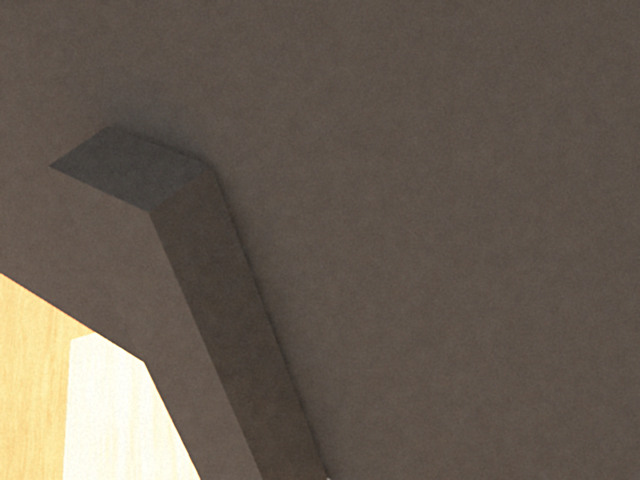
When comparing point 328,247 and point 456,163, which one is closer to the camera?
point 456,163

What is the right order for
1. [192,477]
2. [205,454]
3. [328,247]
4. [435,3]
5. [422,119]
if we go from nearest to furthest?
[435,3] < [422,119] < [328,247] < [205,454] < [192,477]

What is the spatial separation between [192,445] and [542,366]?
0.193 meters

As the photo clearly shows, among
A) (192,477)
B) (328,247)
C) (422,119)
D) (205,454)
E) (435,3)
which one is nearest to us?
(435,3)

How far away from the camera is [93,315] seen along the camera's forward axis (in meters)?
0.496

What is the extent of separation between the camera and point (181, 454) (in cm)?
61.4

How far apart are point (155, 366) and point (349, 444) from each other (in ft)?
0.251

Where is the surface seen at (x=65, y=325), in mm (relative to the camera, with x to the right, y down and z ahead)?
(-438, 147, 1807)

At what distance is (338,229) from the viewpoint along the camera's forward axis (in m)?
0.286

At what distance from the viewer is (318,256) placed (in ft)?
0.995

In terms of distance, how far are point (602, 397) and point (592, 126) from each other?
3.06 inches

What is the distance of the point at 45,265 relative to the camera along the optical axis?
0.502 metres

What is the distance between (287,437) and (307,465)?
0.020 metres

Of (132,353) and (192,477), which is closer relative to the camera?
(132,353)

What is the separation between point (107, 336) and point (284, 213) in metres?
0.224

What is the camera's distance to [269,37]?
25.5 centimetres

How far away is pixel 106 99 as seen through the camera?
342mm

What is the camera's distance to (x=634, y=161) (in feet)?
0.638

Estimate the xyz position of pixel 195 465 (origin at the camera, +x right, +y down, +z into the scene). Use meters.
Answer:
(-0.050, 0.091, 0.424)

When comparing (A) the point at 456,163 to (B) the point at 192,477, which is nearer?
(A) the point at 456,163

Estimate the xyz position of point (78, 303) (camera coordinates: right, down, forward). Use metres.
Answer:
(-0.115, 0.030, 0.501)

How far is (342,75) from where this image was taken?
0.243 meters

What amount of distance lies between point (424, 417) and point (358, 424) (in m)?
0.043
